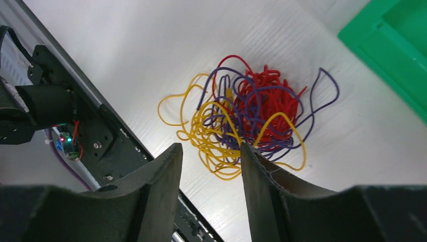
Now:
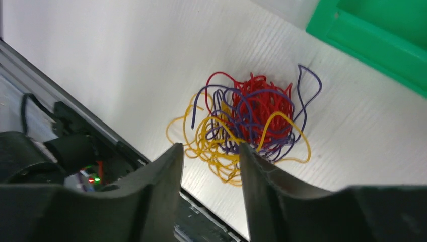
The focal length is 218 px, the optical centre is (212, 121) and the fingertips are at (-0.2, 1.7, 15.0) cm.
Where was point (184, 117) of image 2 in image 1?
[182, 95]
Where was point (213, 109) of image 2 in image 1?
[217, 94]
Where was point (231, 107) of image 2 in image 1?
[239, 96]
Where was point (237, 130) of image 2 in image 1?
[239, 121]
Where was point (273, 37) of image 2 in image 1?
[297, 34]
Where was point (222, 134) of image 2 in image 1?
[221, 123]
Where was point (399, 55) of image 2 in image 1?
out of view
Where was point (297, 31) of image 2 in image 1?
[326, 33]
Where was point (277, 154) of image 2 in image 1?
[272, 155]
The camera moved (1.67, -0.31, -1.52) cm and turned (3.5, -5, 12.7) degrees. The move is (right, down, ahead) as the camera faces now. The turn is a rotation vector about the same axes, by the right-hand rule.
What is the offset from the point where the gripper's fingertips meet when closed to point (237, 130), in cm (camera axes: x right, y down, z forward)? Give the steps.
Same point in image 1: (239, 121)
Lens distortion: small
Corrected for the turn = (239, 121) rotated by (-3.5, 5, -12.7) degrees = (259, 126)
Disparity in x = 259 - 237 = 22 px
Pixels from centre = 259 - 212 = 47 px
Depth = (focal length * move right - pixels from centre * move ahead) / disparity = (218 * 1.67 - 47 * (-1.52)) / 22 = (364.06 - (-71.44)) / 22 = 435.5 / 22 = 19.8 cm
Right of the camera = (x - centre x) * depth / focal length = (237 - 212) * 19.8 / 218 = 2.3 cm
Down from the camera = (y - centre y) * depth / focal length = (130 - 121) * 19.8 / 218 = 0.8 cm
Offset = (right, down, depth) - fingertips = (2.3, 0.8, 19.8) - (-0.2, 1.7, 15.0) = (2.5, -0.9, 4.8) cm
Between the fingers? no
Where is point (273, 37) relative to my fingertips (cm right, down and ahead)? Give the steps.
Same point in image 1: (297, 34)
Lens distortion: small
Corrected for the turn = (297, 34) rotated by (-3.5, 5, -12.7) degrees = (297, 28)
Disparity in x = 297 - 273 = 24 px
Pixels from centre = 297 - 212 = 85 px
Depth = (focal length * move right - pixels from centre * move ahead) / disparity = (218 * 1.67 - 85 * (-1.52)) / 24 = (364.06 - (-129.2)) / 24 = 493.26 / 24 = 20.6 cm
Right of the camera = (x - centre x) * depth / focal length = (273 - 212) * 20.6 / 218 = 5.8 cm
Down from the camera = (y - centre y) * depth / focal length = (37 - 121) * 20.6 / 218 = -7.9 cm
Offset = (right, down, depth) - fingertips = (5.8, -7.9, 20.6) - (-0.2, 1.7, 15.0) = (6.0, -9.6, 5.6) cm
Between the fingers? no
